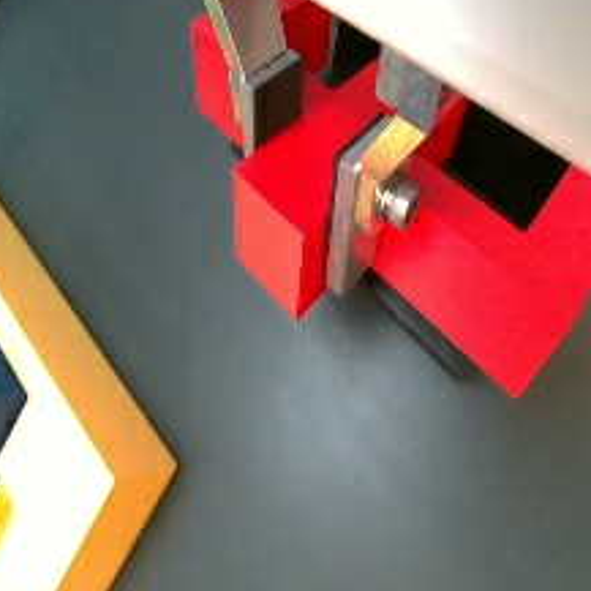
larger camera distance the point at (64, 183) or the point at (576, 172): the point at (64, 183)
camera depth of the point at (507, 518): 18.1 cm
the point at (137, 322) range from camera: 25.1 cm
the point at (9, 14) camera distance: 32.3 cm
